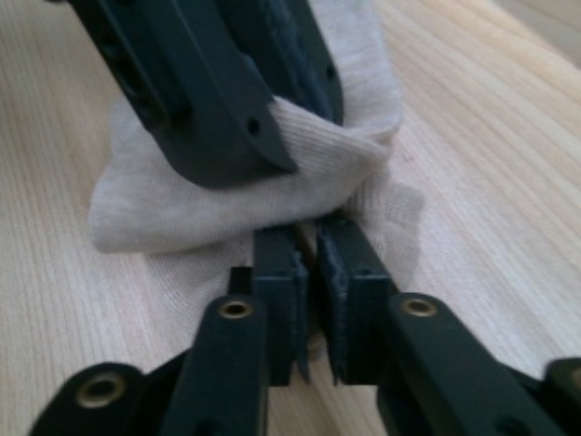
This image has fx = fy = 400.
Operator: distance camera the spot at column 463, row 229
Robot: 4.8 in
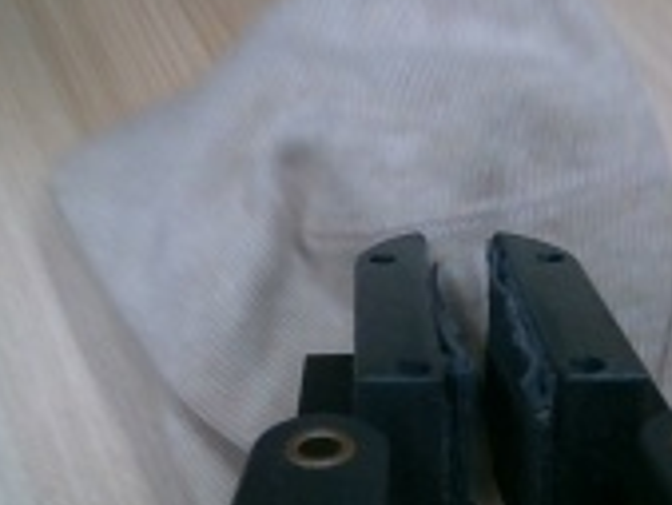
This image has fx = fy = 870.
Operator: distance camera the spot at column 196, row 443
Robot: 5.0 in
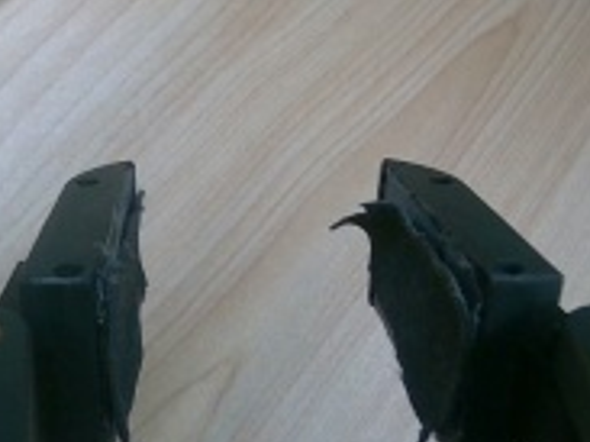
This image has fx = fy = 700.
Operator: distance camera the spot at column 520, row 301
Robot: 3.1 in
